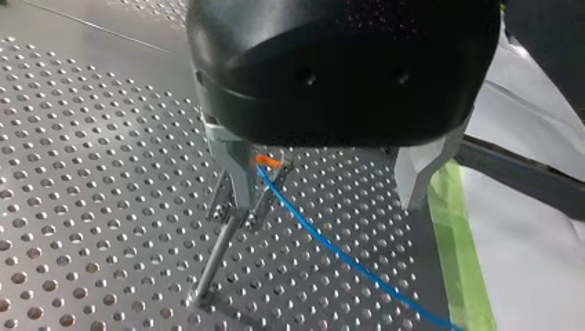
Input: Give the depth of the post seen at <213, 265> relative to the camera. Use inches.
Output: roughly 11.0 in
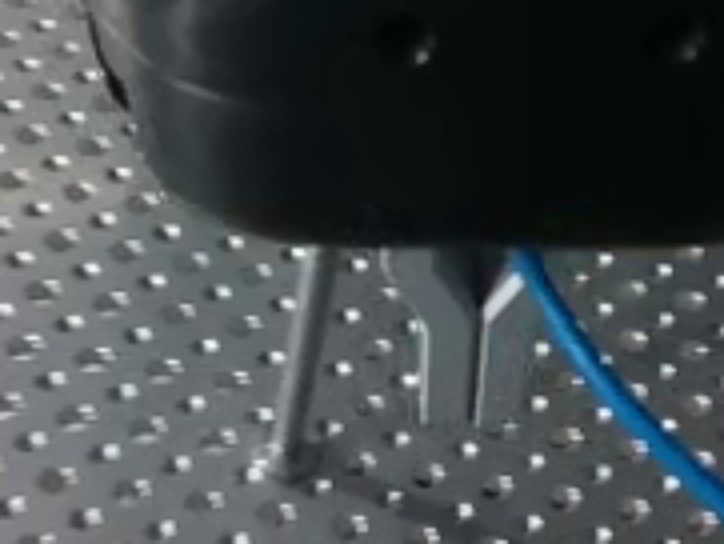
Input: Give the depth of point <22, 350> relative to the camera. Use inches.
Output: roughly 13.8 in
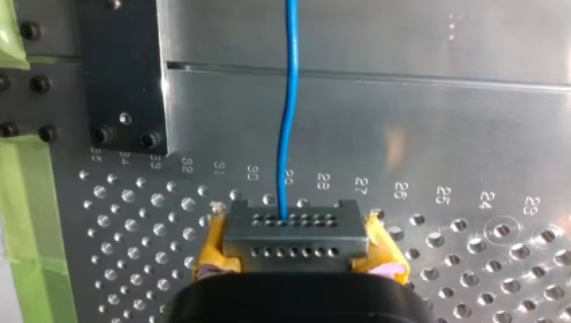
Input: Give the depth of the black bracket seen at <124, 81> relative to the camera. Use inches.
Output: roughly 8.8 in
